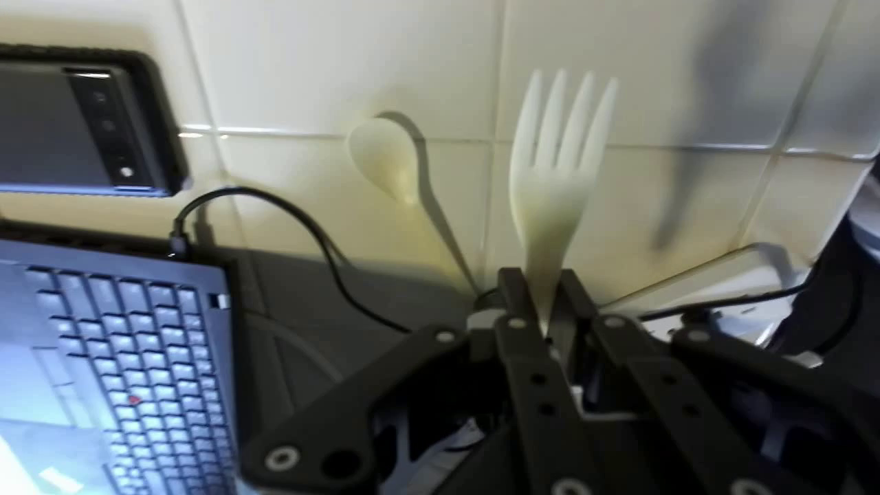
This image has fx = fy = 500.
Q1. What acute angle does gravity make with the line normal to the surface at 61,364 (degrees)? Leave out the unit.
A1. 1

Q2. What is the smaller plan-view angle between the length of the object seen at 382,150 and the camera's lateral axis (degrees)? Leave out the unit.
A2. 66

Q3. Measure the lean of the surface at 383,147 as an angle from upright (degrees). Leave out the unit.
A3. 86

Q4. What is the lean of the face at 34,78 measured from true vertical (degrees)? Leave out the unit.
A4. 88

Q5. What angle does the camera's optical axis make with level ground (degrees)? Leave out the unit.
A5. 54

